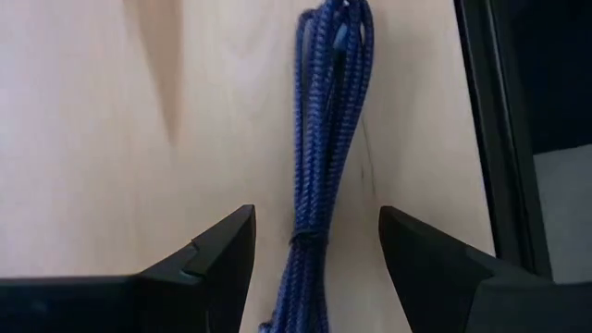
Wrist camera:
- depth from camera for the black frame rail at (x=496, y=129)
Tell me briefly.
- Close to 12.6 centimetres.
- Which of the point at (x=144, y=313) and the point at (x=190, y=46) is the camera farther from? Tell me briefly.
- The point at (x=190, y=46), by depth.
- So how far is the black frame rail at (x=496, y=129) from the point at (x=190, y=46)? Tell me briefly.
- About 13.4 centimetres apart.
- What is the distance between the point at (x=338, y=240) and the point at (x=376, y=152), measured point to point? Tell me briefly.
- About 4.2 centimetres.
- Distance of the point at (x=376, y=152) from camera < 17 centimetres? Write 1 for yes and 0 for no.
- 1
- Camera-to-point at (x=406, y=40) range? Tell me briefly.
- Looks like 12.7 centimetres.
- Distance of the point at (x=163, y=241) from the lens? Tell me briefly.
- Depth: 12.6 centimetres.
